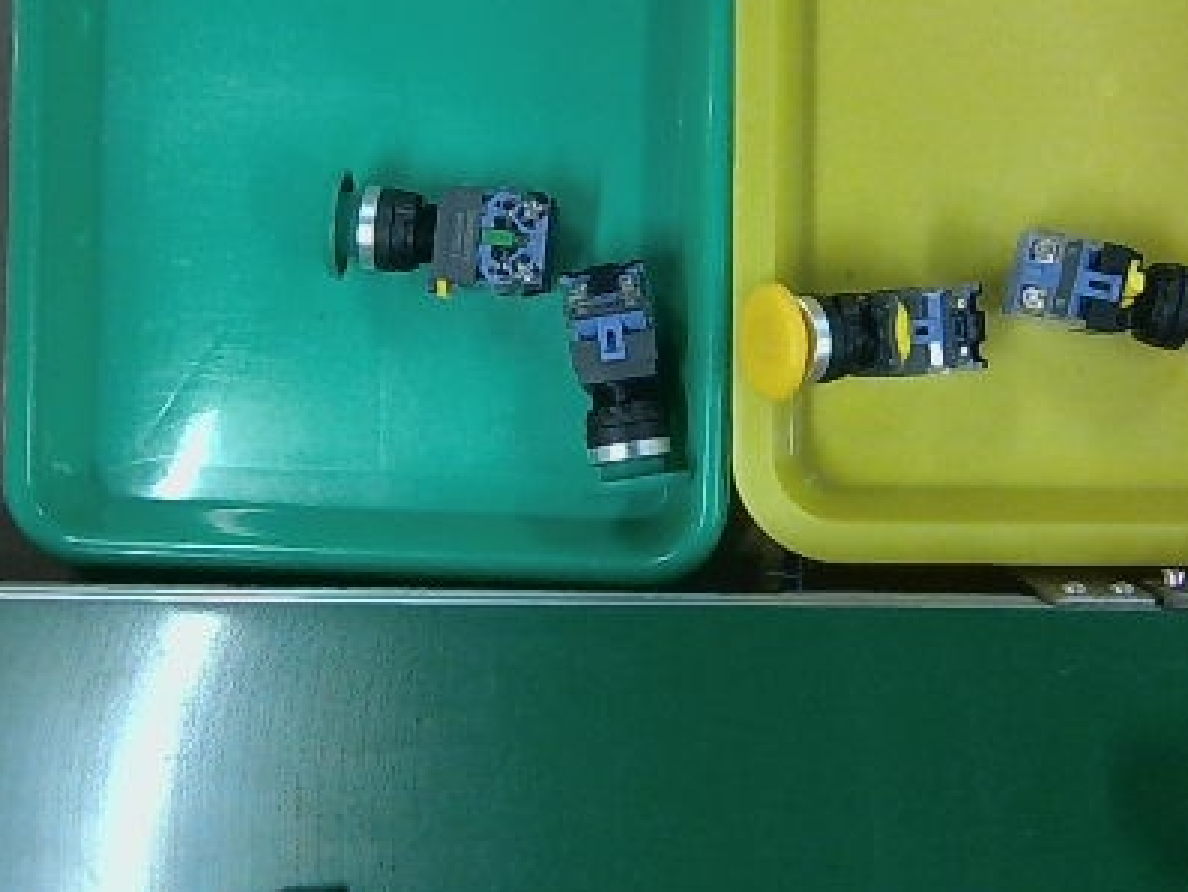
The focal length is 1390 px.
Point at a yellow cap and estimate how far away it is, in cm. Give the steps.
Location: (773, 330)
Edges: (775, 285), (775, 399)
Apparent span = 399 - 285 = 114 px
True span ≈ 3.7 cm
Depth = focal length × true span / apparent span = 1390 × 3.7 / 114 = 45.1 cm
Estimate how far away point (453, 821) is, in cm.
43.9
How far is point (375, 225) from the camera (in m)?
0.473
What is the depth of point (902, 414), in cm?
49.8
